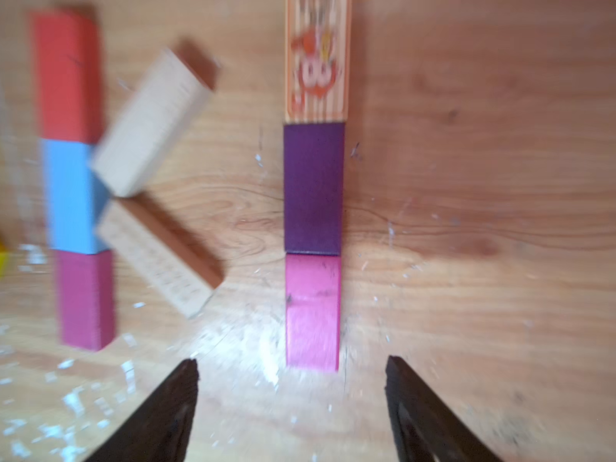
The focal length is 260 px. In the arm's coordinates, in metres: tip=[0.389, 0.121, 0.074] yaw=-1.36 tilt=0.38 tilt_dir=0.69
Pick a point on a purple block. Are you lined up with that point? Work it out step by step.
Purple block: pixel (313, 188)
Going straight down, the gripper lands at: (308, 317)
Gap right in the picture ≈ 0.001 m
Gap up in the picture ≈ 0.063 m
Picture right, in the arm's axes = (cos(yaw), sin(yaw)) = (cos(-1.36), sin(-1.36)) = (0.209, -0.978)
Picture up, in the arm's axes = (-sin(yaw), cos(yaw)) = (0.978, 0.209)
Move = gap right · picture right + gap up · picture up = 0.001 · (0.209, -0.978) + 0.063 · (0.978, 0.209) = (0.062, 0.012) m
Goal = tip + move = (0.389, 0.121) + (0.062, 0.012) = (0.451, 0.133) m
Length of the move = √(0.062² + 0.012²) = 0.063 m
Lined up (within 0.02 m)? 0.063 ≥ 0.02, so no
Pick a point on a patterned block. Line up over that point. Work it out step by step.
Patterned block: pixel (317, 60)
Going straight down, the gripper lands at: (308, 317)
Gap right in the picture ≈ 0.002 m
Gap up in the picture ≈ 0.116 m
Picture right, in the arm's axes = (cos(yaw), sin(yaw)) = (cos(-1.36), sin(-1.36)) = (0.209, -0.978)
Picture up, in the arm's axes = (-sin(yaw), cos(yaw)) = (0.978, 0.209)
Move = gap right · picture right + gap up · picture up = 0.002 · (0.209, -0.978) + 0.116 · (0.978, 0.209) = (0.114, 0.022) m
Goal = tip + move = (0.389, 0.121) + (0.114, 0.022) = (0.503, 0.143) m
Length of the move = √(0.114² + 0.022²) = 0.116 m
Lined up to begin with (within 0.02 m)? 0.116 ≥ 0.02, so no
